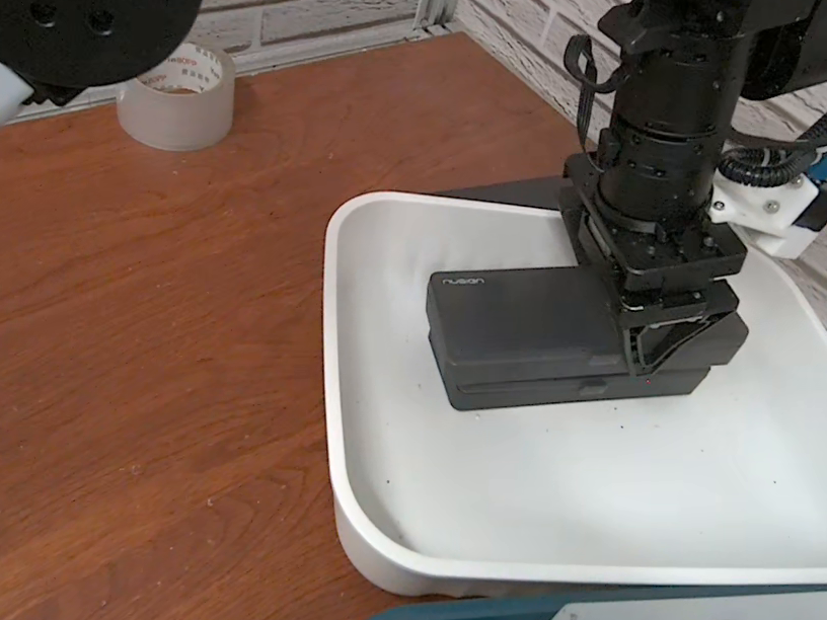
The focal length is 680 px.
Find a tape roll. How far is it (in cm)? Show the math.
Pixel: (176, 104)
Opposite edges: (120, 96), (233, 96)
Size in pixels = 233 - 120 = 113 px
Real size ≈ 8.9 cm
Distance from the camera = focal length * real size / size in pixels = 680 * 8.9 / 113 = 53.6 cm
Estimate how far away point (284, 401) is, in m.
0.43
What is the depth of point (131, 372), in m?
0.42
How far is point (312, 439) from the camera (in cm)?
41.9
